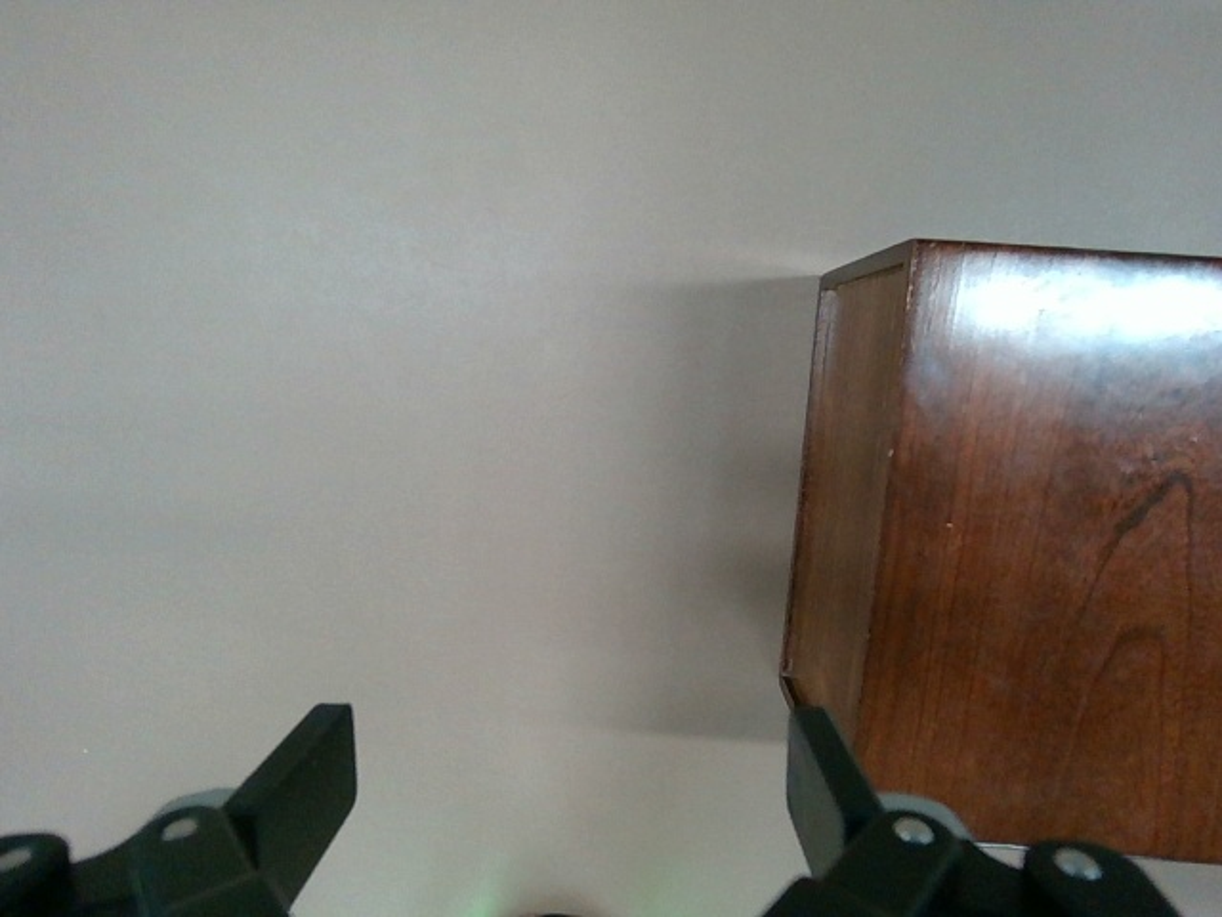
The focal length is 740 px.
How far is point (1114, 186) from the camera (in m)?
0.575
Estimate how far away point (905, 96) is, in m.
0.570
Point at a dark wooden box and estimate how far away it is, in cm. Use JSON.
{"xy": [1003, 625], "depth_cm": 41.3}
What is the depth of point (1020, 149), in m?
0.573
